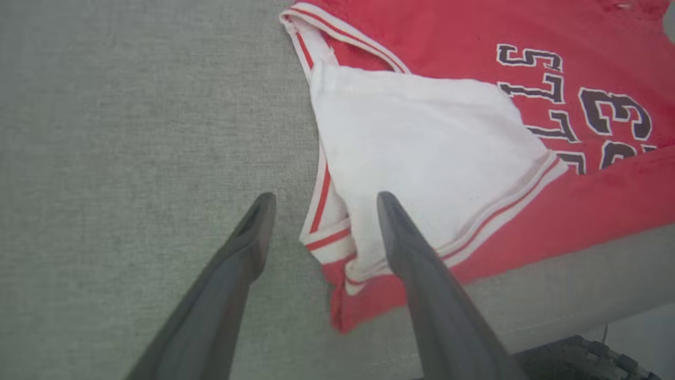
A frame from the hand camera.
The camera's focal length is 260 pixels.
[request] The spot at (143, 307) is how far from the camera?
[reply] ~11.7 centimetres
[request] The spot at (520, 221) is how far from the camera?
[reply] ~15.5 centimetres
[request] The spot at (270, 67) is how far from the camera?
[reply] ~16.2 centimetres
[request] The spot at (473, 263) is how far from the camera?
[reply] ~14.9 centimetres
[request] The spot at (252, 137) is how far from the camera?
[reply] ~14.7 centimetres
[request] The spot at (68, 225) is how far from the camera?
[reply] ~11.9 centimetres
